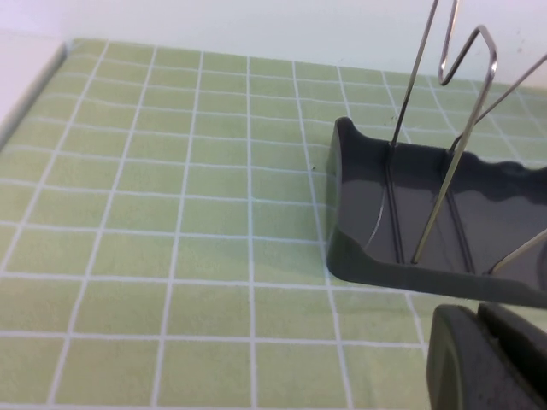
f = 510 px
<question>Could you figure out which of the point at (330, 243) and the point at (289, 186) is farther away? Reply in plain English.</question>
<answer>From the camera's viewpoint, the farther of the point at (330, 243) and the point at (289, 186) is the point at (289, 186).</answer>
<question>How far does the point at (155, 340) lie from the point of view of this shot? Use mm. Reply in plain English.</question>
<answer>The camera sees the point at (155, 340) at a depth of 289 mm.</answer>
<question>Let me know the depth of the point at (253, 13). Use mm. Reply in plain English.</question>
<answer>The camera is separated from the point at (253, 13) by 547 mm.</answer>
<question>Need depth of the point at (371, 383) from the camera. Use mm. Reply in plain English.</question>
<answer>The camera's distance to the point at (371, 383) comes out to 282 mm.</answer>
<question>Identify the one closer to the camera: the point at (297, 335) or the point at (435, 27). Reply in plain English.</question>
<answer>Between the point at (297, 335) and the point at (435, 27), the one that comes first in depth is the point at (297, 335).</answer>
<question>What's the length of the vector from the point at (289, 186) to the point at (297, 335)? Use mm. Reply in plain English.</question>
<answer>Measured in 3D, the distance from the point at (289, 186) to the point at (297, 335) is 142 mm.</answer>
